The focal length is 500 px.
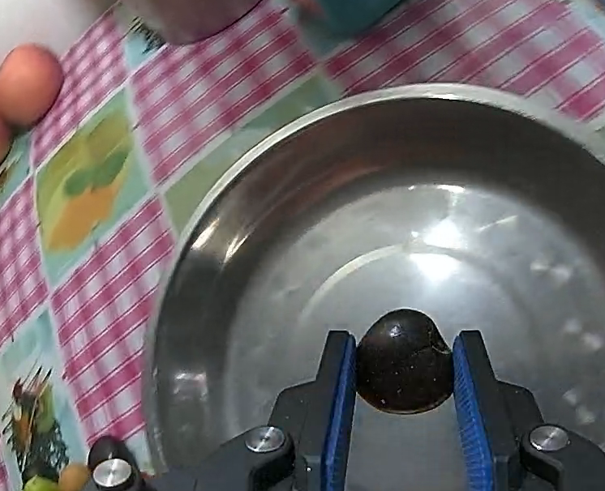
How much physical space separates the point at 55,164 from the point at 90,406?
200 mm

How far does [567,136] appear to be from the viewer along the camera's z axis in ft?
0.533

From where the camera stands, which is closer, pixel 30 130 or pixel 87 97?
pixel 87 97

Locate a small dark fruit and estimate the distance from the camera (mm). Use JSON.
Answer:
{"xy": [402, 373], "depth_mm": 118}

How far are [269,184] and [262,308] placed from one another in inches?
2.35

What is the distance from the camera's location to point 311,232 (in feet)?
0.786

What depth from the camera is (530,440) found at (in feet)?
0.237

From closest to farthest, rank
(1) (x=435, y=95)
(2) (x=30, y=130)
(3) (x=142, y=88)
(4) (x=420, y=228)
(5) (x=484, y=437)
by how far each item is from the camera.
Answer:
1. (5) (x=484, y=437)
2. (1) (x=435, y=95)
3. (4) (x=420, y=228)
4. (3) (x=142, y=88)
5. (2) (x=30, y=130)

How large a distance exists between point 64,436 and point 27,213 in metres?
0.186

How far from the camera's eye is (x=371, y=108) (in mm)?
209

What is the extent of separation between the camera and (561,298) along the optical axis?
0.582ft

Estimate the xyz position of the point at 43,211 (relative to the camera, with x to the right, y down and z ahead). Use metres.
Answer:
(-0.212, -0.024, 0.363)

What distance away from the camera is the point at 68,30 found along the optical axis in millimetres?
429

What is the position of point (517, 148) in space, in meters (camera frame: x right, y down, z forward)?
(0.085, -0.039, 0.184)

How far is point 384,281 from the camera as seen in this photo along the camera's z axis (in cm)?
21.8

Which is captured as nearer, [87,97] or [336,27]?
[336,27]

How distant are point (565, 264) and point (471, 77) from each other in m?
0.104

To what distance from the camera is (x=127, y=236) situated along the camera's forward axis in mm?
305
